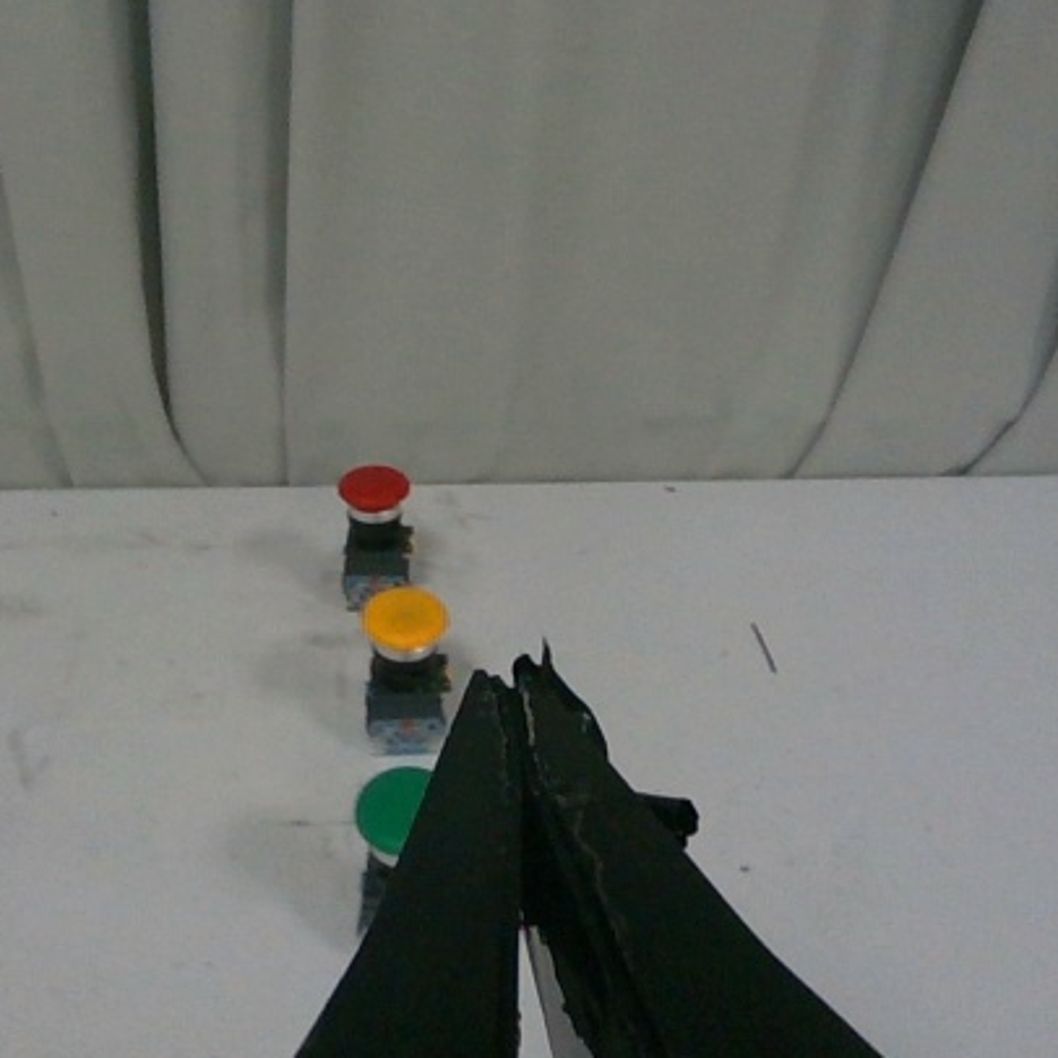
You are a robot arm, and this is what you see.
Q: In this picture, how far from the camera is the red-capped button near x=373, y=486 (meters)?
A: The depth is 0.541 meters.
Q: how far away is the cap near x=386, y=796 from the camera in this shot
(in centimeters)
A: Somewhere near 36.5 centimeters.
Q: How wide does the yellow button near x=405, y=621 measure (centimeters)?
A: Around 3.6 centimeters across.
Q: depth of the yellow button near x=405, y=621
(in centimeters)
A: Estimated at 44.9 centimeters.
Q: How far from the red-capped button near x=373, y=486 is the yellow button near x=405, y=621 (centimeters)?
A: 10.9 centimeters or so.
